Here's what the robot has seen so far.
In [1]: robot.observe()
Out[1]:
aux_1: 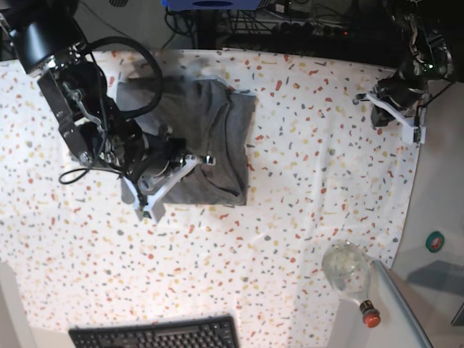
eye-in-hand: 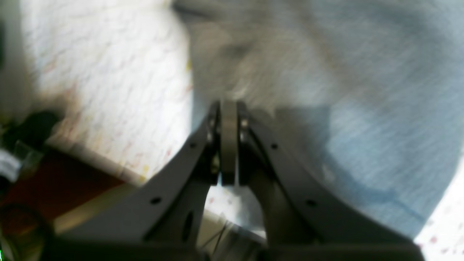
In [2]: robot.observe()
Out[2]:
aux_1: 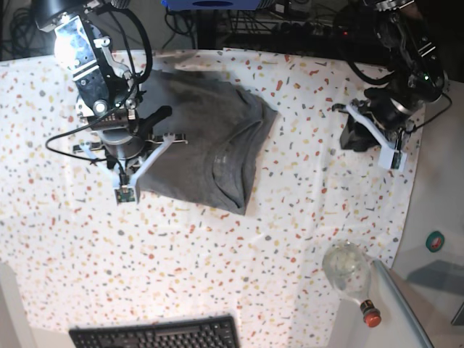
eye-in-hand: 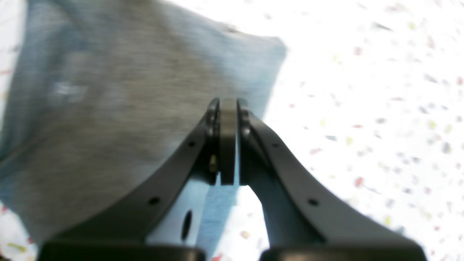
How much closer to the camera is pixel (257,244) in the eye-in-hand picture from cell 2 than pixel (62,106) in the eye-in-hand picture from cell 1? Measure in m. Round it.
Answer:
0.16
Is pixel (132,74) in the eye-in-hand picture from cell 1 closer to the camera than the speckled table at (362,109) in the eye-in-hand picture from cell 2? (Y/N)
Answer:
N
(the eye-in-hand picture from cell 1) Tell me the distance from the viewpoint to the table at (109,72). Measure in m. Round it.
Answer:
0.30
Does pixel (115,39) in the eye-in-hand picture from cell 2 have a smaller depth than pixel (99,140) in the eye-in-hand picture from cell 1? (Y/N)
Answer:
Y
